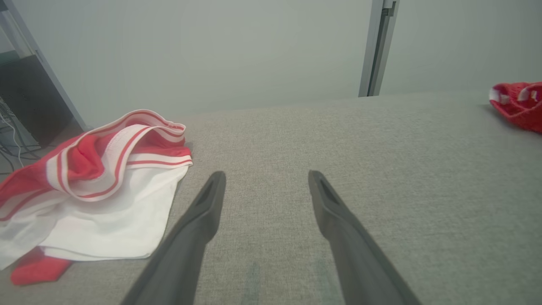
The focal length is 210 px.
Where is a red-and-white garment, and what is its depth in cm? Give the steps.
Pixel: (85, 200)
Opposite edges: (89, 131), (99, 259)
Apparent size = √((99 − 89)² + (259 − 131)²) = 128 px
Physical size ≈ 11.2 cm
Depth = focal length × physical size / apparent size = 210 × 11.2 / 128 = 18.4 cm
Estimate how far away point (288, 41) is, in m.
0.561
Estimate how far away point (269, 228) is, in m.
0.168
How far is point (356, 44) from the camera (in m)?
0.567
